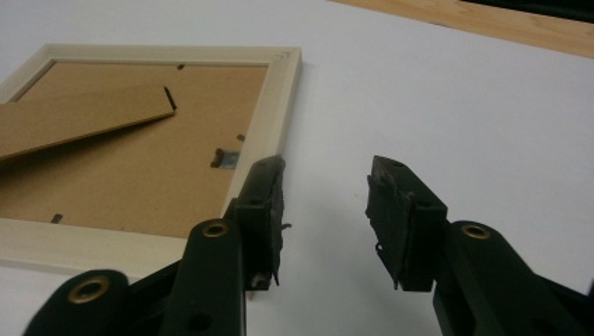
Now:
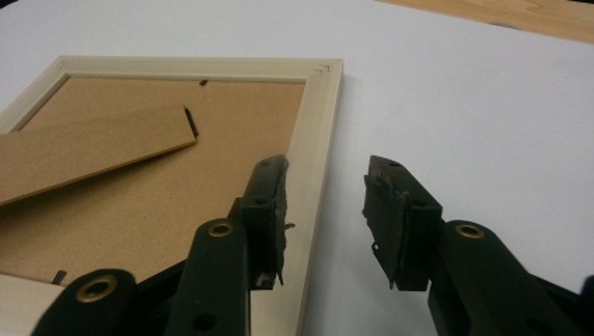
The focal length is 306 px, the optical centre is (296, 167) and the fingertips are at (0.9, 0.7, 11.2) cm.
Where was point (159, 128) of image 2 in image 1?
[141, 101]
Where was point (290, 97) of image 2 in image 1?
[255, 77]
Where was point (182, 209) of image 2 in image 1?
[162, 165]
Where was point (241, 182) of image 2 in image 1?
[213, 144]
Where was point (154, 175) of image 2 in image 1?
[138, 139]
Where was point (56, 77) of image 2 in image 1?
[43, 62]
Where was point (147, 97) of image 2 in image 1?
[130, 78]
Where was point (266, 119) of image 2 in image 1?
[235, 95]
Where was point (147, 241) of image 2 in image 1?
[133, 190]
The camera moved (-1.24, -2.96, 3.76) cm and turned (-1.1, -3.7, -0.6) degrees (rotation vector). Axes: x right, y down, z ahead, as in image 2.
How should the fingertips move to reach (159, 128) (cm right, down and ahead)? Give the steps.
In image 1: (141, 101)
Lens distortion: small
With the camera's turn undone = (141, 101) rotated by (1.1, 3.7, 0.6) degrees = (165, 95)
Disparity in y = 95 - 128 = -33 px
Pixels from centre = 95 - 167 = -72 px
Depth = (focal length · move down - pixels from centre · move ahead) / disparity = (306 · (-2.96) - (-72) · 3.76) / (-33) = (-905.76 - (-270.72)) / (-33) = -635.04 / (-33) = 19.2 cm
Right of the camera = (x - centre x) · depth / focal length = (159 - 296) · 19.2 / 306 = -8.6 cm
Down from the camera = (y - centre y) · depth / focal length = (128 - 167) · 19.2 / 306 = -2.4 cm
From the fingertips = (right, down, depth) - fingertips = (-8.6, -2.4, 19.2) - (0.9, 0.7, 11.2) = (-9.5, -3.1, 8.0) cm
Between the fingers? no
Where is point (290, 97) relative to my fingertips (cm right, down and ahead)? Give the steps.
In image 1: (255, 77)
Lens distortion: small
With the camera's turn undone = (255, 77) rotated by (1.1, 3.7, 0.6) degrees = (276, 71)
Disparity in y = 71 - 97 = -26 px
Pixels from centre = 71 - 167 = -96 px
Depth = (focal length · move down - pixels from centre · move ahead) / disparity = (306 · (-2.96) - (-96) · 3.76) / (-26) = (-905.76 - (-360.96)) / (-26) = -544.8 / (-26) = 21.0 cm
Right of the camera = (x - centre x) · depth / focal length = (290 - 296) · 21.0 / 306 = -0.4 cm
Down from the camera = (y - centre y) · depth / focal length = (97 - 167) · 21.0 / 306 = -4.8 cm
From the fingertips = (right, down, depth) - fingertips = (-0.4, -4.8, 21.0) - (0.9, 0.7, 11.2) = (-1.3, -5.5, 9.8) cm
Between the fingers? no
